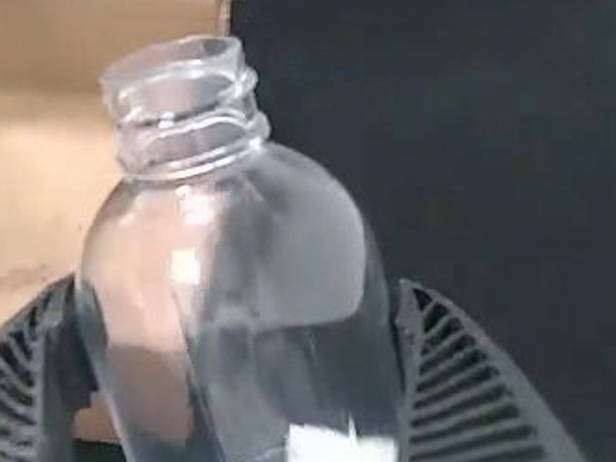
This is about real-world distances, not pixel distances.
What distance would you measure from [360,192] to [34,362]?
208 millimetres

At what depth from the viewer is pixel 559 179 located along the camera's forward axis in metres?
0.318

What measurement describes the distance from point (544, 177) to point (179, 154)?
0.773 ft

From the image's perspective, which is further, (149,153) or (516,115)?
(516,115)

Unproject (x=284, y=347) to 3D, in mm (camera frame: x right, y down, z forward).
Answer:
(-3, 15, 112)

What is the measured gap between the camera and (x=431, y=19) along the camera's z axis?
0.374 m

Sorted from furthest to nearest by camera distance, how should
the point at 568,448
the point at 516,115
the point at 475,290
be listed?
1. the point at 516,115
2. the point at 475,290
3. the point at 568,448

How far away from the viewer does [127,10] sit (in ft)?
1.005

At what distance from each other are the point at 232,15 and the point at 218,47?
10.64 inches

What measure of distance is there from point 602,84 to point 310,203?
273 millimetres

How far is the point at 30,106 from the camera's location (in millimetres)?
324

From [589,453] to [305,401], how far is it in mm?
163

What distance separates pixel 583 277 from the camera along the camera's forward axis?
29.1cm

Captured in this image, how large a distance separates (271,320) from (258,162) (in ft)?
0.068

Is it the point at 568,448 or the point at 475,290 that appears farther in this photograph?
the point at 475,290

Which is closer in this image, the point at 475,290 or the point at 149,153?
the point at 149,153

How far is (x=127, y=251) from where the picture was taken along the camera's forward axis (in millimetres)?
111

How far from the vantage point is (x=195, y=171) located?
0.108 meters

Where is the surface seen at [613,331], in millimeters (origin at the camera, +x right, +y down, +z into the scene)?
(95, 31, 279)

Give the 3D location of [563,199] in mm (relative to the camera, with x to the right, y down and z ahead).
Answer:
(91, -12, 312)

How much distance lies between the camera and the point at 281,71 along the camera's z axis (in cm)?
34.5

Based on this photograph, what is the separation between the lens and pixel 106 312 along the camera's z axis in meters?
0.114

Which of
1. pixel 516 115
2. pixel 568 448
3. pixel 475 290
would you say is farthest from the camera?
pixel 516 115
